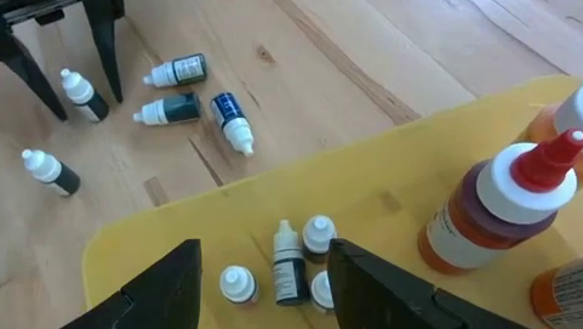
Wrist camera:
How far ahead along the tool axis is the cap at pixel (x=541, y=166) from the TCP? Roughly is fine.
3 cm.
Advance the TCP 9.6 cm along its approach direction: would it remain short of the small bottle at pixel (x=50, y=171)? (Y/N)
Y.
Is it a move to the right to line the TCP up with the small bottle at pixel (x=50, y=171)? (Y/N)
N.
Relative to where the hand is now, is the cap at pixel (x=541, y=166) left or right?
Right.
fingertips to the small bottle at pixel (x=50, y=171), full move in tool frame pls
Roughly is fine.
13 cm to the left; 2 cm down; 15 cm forward.
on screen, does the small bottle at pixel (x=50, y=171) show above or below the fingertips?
Above.
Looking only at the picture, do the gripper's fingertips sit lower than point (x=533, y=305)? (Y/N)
N.
